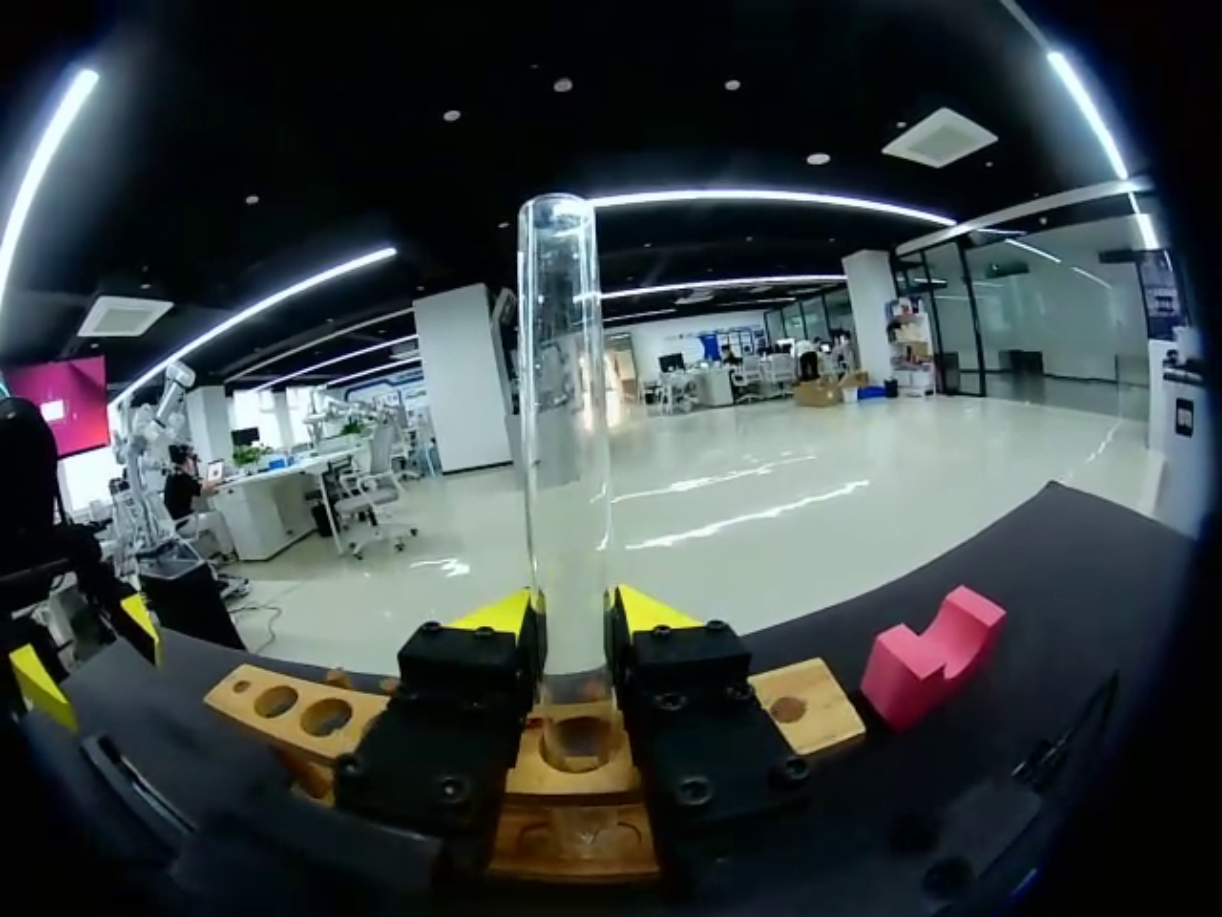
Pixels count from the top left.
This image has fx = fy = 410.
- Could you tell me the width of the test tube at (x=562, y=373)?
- Just about 0.8 in.
